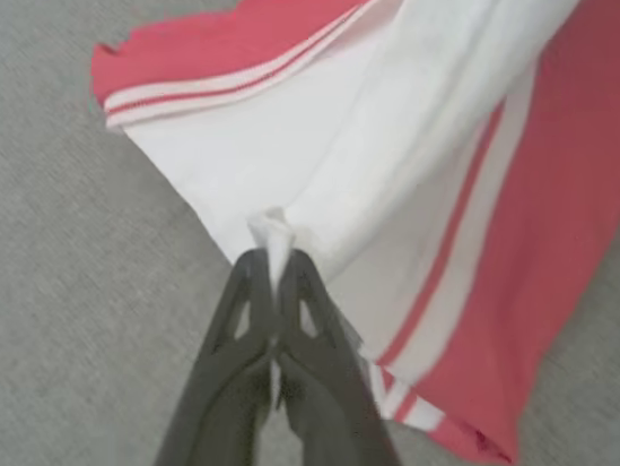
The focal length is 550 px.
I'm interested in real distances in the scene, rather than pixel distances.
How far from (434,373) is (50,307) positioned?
13.8cm

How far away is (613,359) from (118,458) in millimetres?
162

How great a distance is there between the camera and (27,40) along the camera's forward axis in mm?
257

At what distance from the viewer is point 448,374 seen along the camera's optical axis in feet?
0.55

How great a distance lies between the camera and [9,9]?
0.27 m

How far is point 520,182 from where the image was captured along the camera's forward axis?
187 millimetres

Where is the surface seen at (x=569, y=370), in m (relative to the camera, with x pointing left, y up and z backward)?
(-0.081, -0.043, -0.178)

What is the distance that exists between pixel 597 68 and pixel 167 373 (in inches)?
7.28

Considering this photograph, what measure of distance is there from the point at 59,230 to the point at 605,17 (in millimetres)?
220

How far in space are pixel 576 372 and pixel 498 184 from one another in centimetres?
6.3

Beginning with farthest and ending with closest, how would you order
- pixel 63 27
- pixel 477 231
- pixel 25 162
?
pixel 63 27 → pixel 25 162 → pixel 477 231

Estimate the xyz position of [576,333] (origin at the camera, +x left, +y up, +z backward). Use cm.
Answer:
(-8.4, -3.2, -18.1)

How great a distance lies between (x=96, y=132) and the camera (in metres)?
0.23

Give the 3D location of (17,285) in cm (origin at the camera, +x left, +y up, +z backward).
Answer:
(11.3, -2.0, -20.5)

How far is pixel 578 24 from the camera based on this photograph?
203 millimetres

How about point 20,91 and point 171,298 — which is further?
point 20,91

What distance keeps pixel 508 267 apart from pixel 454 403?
0.05 m

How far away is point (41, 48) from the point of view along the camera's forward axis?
25.2cm

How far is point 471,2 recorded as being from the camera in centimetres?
12.7

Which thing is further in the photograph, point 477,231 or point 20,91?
point 20,91

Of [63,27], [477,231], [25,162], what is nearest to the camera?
[477,231]

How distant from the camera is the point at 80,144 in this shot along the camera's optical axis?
8.84 inches

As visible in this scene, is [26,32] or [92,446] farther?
[26,32]
